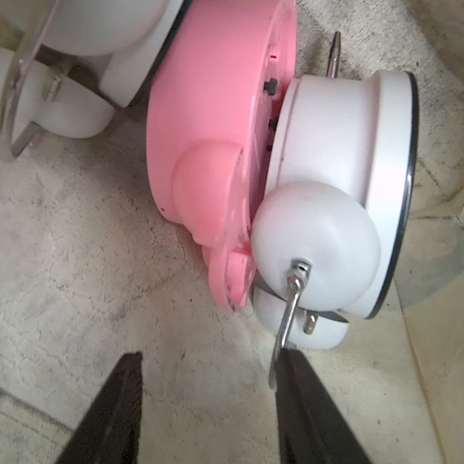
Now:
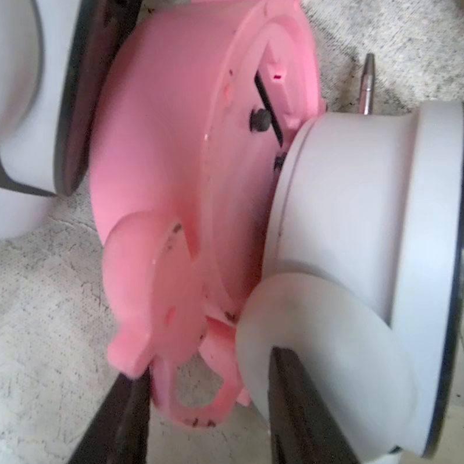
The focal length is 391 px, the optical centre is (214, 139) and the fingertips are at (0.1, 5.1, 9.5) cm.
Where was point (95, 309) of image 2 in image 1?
[128, 207]
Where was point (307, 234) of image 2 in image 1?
[306, 156]
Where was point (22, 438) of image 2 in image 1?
[76, 292]
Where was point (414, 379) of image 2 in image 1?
[379, 247]
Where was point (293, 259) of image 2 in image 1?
[296, 174]
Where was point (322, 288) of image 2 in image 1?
[324, 189]
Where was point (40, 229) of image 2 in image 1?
[89, 143]
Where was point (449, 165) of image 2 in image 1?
[404, 109]
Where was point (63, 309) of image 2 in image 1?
[106, 203]
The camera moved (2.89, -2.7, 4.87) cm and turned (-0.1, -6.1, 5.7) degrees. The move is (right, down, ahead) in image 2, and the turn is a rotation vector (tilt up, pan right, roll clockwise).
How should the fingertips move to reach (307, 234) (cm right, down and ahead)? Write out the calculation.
Match in image 1: (306, 156)
Lens distortion: small
With the camera's turn undone = (306, 156) rotated by (0.1, 6.1, -5.7) degrees = (352, 144)
Disparity in y = 144 - 234 = -90 px
Pixels from centre = 144 - 139 = 5 px
Depth = (focal length * move down - pixels from centre * move ahead) / disparity = (391 * (-2.7) - 5 * 4.87) / (-90) = (-1055.7 - 24.35) / (-90) = -1080.05 / (-90) = 12.0 cm
Right of the camera: about 2.9 cm
Down from the camera: about 2.7 cm
From the fingertips = (right, down, depth) - fingertips = (2.9, 2.7, 12.0) - (0.1, 5.1, 9.5) = (2.8, -2.4, 2.5) cm
Would the fingertips close on that exact spot? no
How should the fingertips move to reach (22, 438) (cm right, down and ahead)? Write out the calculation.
Match in image 1: (76, 292)
Lens distortion: small
With the camera's turn undone = (76, 292) rotated by (0.1, 6.1, -5.7) degrees = (136, 297)
Disparity in y = 297 - 438 = -141 px
Pixels from centre = 297 - 139 = 158 px
Depth = (focal length * move down - pixels from centre * move ahead) / disparity = (391 * (-2.7) - 158 * 4.87) / (-141) = (-1055.7 - 769.46) / (-141) = -1825.16 / (-141) = 12.9 cm
Right of the camera: about -6.4 cm
Down from the camera: about 9.2 cm
From the fingertips = (right, down, depth) - fingertips = (-6.4, 9.2, 12.9) - (0.1, 5.1, 9.5) = (-6.5, 4.1, 3.4) cm
Would the fingertips close on that exact spot? no
